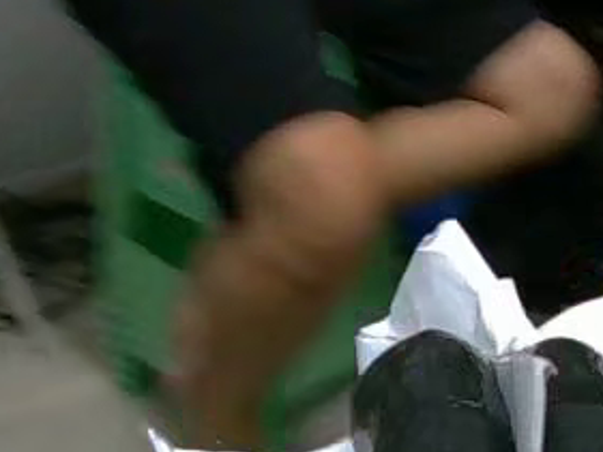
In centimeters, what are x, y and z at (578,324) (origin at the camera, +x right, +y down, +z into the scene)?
(3.7, 1.3, 11.3)

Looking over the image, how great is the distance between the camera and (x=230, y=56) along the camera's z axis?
86.2 cm

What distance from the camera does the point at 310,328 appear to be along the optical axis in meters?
0.875

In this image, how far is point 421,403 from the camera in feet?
0.246

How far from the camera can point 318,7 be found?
942mm

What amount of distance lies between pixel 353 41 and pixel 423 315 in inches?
35.42

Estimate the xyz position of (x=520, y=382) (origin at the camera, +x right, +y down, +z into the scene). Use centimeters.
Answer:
(2.0, 1.4, 7.7)

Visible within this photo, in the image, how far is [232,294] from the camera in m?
0.858

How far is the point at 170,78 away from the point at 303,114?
0.482 feet

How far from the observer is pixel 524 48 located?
937 millimetres

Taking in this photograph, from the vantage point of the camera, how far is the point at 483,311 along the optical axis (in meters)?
0.106

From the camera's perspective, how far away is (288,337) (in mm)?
882

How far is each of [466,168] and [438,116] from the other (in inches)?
2.43

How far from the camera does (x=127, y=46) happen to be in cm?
93.0

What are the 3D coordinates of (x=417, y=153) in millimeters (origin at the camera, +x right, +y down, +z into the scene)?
(121, -73, 911)
